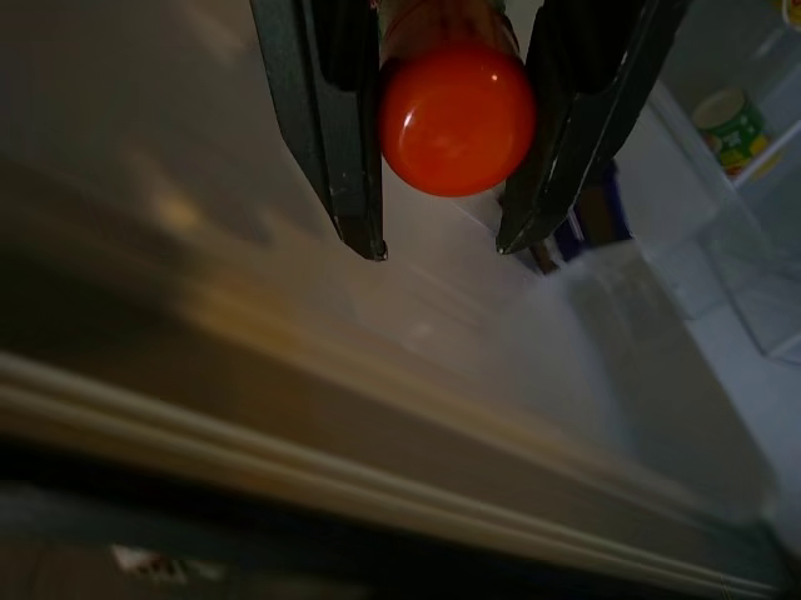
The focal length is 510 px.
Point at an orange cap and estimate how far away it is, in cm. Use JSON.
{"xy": [457, 115], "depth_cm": 7.5}
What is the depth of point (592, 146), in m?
0.07
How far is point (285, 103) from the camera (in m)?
0.07
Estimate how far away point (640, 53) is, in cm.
6.4
